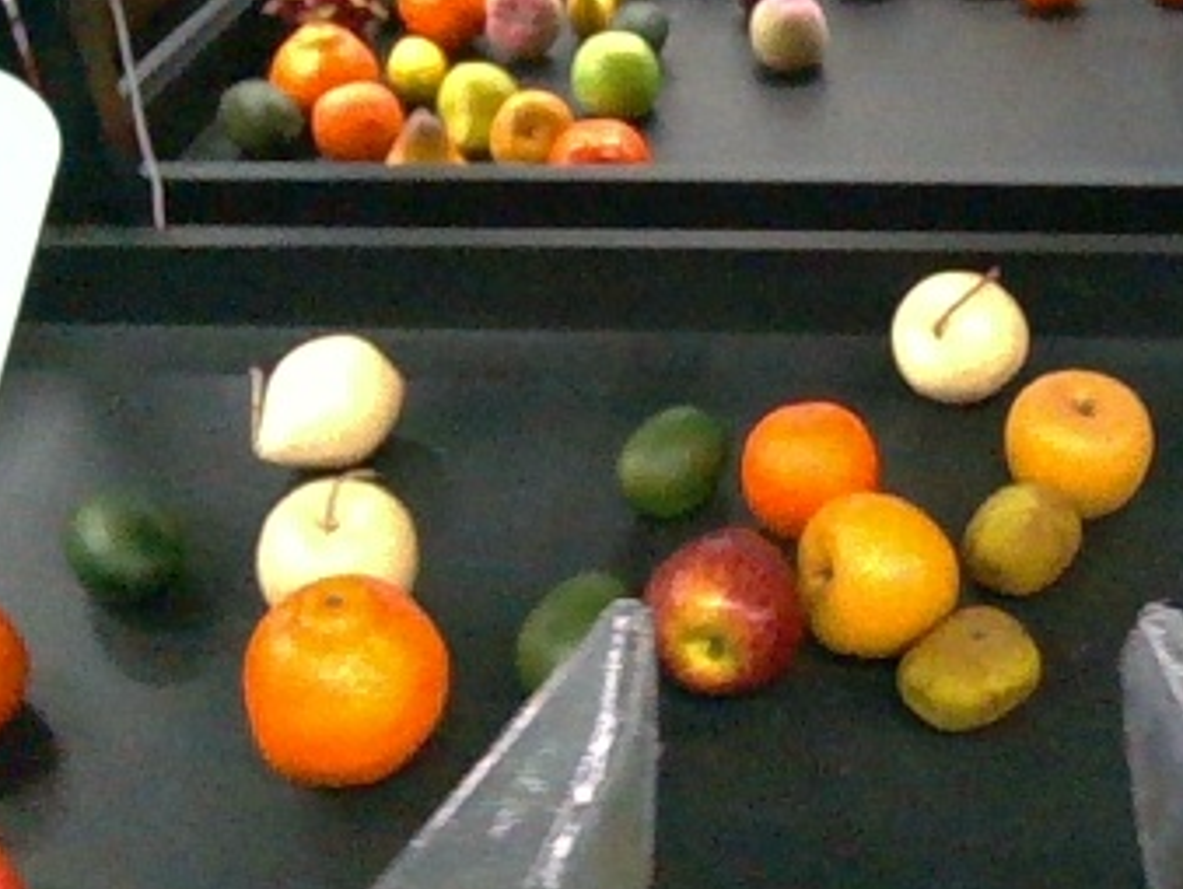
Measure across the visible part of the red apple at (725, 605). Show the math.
True size ~ 7.9 cm
Edges: (707, 537), (748, 692)
Size in the image = sqrt((748 - 707)**2 + (692 - 537)**2) = 160 px
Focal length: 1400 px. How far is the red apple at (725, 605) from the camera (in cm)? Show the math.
Distance from the camera = focal length * true size / size in the image = 1400 * 7.9 / 160 = 69.1 cm
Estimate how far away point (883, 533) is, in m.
0.706
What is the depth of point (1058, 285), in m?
0.954
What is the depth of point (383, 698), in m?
0.632
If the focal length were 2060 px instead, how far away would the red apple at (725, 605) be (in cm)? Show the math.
Distance from the camera = focal length * true size / size in the image = 2060 * 7.9 / 160 = 101.7 cm
